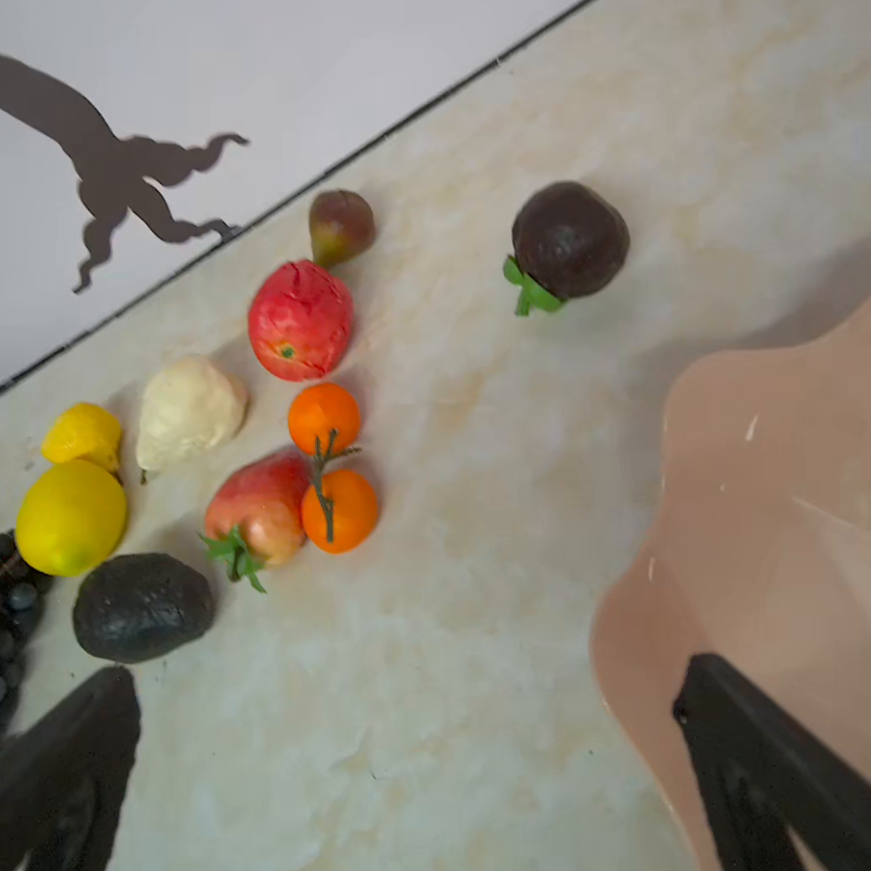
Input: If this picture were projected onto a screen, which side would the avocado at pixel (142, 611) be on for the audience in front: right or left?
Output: Left.
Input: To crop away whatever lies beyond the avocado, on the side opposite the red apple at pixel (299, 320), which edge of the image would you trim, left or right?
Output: Left.
